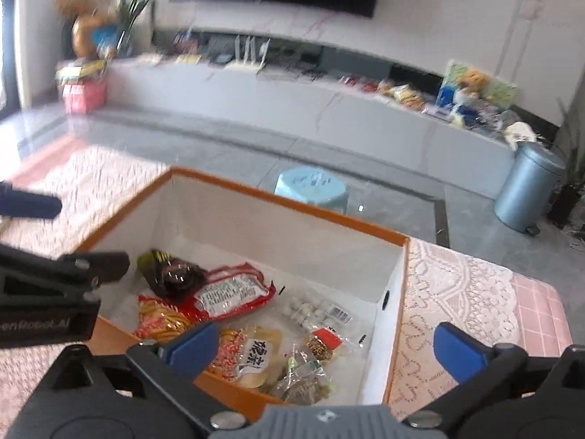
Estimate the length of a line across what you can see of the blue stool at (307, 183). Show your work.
Actual size: about 24.2 cm
Endpoints: (278, 175), (348, 196)
Apparent size = sqrt((348 - 278)^2 + (196 - 175)^2) = 73 px
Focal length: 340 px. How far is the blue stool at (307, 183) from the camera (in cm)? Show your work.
Distance from the camera = focal length * actual size / apparent size = 340 * 24.2 / 73 = 112.7 cm
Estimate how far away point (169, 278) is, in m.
0.327
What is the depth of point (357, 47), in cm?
152.3
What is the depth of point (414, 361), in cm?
36.7
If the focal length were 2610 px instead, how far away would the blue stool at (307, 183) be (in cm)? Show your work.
Distance from the camera = focal length * actual size / apparent size = 2610 * 24.2 / 73 = 865.2 cm
